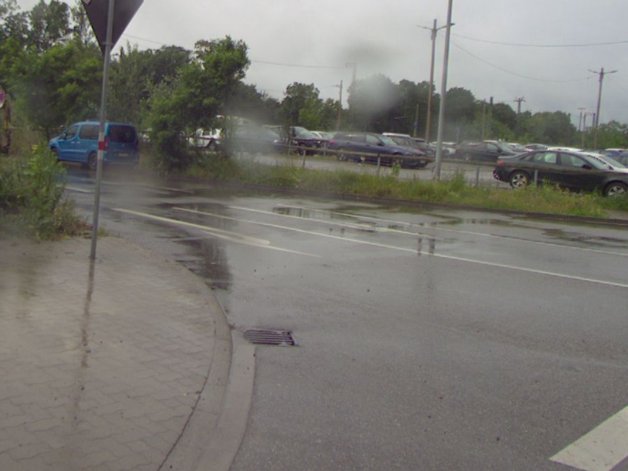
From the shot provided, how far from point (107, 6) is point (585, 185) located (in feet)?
67.2

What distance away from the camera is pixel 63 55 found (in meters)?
31.4

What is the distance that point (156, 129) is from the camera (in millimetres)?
26660

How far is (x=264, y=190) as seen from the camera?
80.9ft

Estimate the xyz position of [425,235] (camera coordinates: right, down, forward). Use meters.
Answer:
(1.90, -0.02, 13.85)

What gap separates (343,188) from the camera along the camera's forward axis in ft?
76.8

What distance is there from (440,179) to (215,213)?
11.5 metres

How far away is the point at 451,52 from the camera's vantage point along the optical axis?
24.0 m

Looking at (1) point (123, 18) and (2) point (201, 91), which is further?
(2) point (201, 91)

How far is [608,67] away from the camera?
7096 centimetres

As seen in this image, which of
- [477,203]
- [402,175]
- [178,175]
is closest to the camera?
[477,203]

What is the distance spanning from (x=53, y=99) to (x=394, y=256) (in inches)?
968

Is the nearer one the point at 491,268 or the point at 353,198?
the point at 491,268

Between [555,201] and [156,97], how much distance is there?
13.6m

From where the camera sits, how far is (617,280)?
34.0 ft

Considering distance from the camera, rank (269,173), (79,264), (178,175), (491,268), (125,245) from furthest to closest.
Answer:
(178,175)
(269,173)
(491,268)
(125,245)
(79,264)

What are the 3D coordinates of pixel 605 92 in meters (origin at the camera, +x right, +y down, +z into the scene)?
(25.00, -12.37, 71.30)

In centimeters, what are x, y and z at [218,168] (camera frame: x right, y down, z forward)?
(-336, -223, 2593)

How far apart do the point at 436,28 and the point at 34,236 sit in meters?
41.2

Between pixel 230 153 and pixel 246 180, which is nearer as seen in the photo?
pixel 246 180

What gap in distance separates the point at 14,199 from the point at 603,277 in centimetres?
788

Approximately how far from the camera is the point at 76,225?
33.0 feet

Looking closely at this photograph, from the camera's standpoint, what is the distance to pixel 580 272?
35.1 feet
